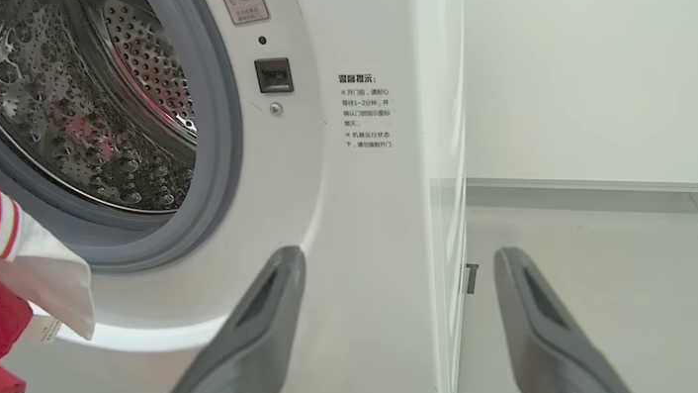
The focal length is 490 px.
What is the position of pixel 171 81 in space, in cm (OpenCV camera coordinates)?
(-25.9, -16.6, 74.7)

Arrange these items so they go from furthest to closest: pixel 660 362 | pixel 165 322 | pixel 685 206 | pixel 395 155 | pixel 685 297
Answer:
pixel 685 206 > pixel 685 297 > pixel 660 362 > pixel 165 322 > pixel 395 155

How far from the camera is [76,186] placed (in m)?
0.502

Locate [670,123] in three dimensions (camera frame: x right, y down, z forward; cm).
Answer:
(54.6, -12.7, 80.4)

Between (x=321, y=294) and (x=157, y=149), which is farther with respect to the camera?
(x=157, y=149)

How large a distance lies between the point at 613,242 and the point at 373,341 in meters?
0.671

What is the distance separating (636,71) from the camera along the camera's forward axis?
2.561 feet

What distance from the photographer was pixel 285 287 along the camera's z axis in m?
0.096

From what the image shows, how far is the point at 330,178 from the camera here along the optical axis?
310 millimetres

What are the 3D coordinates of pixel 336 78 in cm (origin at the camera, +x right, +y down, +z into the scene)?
(-0.7, -6.5, 27.9)

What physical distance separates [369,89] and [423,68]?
3.2cm

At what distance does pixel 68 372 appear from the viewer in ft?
1.578

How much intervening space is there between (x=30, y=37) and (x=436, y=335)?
62.5 centimetres

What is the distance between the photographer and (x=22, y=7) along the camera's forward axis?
25.02 inches

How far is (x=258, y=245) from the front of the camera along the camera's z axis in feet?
1.218

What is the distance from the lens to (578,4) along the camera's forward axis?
29.85 inches

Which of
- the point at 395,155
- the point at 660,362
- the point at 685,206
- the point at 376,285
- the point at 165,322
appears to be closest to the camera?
the point at 395,155

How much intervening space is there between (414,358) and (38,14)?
0.642 meters

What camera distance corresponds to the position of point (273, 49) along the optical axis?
0.300 meters

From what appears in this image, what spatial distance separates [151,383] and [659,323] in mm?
679

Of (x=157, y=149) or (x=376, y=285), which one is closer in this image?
(x=376, y=285)

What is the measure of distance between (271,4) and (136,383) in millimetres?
374

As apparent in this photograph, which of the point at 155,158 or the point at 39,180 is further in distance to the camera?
the point at 155,158
